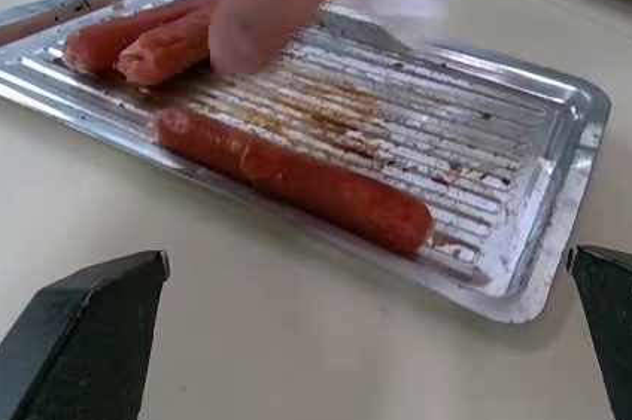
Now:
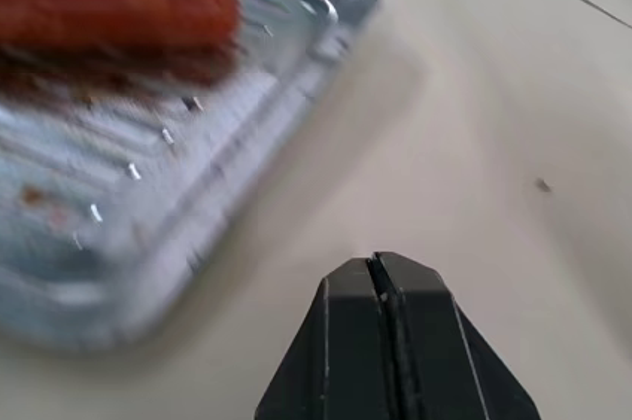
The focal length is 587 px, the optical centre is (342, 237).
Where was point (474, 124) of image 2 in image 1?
out of view
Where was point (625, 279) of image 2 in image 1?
out of view
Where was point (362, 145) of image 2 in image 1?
[606, 209]
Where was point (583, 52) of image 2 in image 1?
out of view
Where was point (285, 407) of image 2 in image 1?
on the gripper
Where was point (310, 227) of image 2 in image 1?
hidden
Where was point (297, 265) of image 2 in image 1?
hidden
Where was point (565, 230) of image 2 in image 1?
out of view
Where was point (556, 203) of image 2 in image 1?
out of view
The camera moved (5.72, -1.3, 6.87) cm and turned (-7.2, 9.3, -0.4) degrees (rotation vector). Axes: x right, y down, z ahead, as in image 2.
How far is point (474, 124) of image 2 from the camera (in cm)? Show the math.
In image 1: out of view, so can't triangulate
Depth by eye ≈ 17.5 cm
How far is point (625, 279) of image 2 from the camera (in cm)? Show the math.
In image 1: out of view, so can't triangulate
Depth by eye ≈ 14.7 cm
